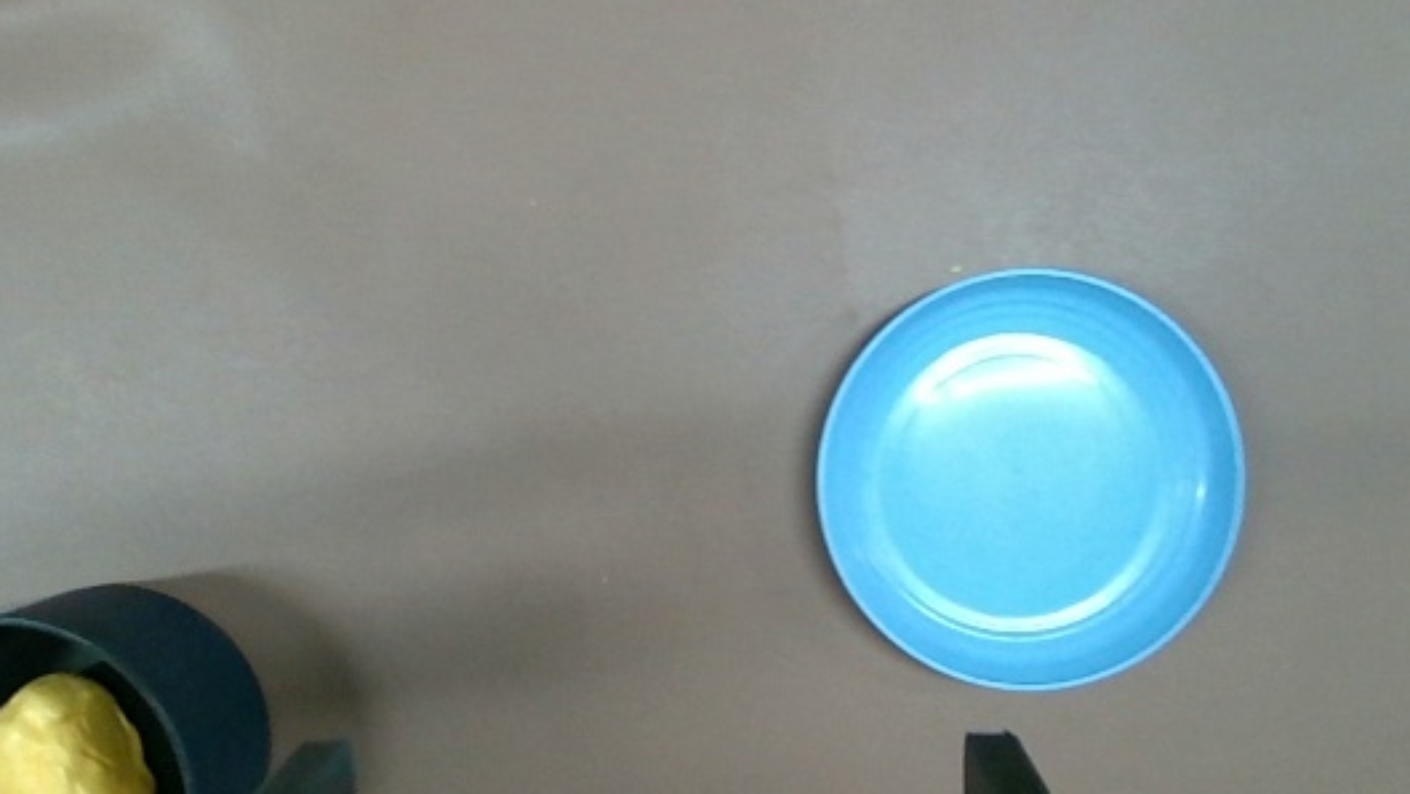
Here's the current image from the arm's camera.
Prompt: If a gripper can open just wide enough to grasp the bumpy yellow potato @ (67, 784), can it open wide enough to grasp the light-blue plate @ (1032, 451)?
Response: no

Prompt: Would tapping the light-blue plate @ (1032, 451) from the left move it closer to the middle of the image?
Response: no

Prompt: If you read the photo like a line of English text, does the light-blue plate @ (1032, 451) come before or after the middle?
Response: after

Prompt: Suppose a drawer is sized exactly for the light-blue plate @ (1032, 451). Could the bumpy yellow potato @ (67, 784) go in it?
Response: yes

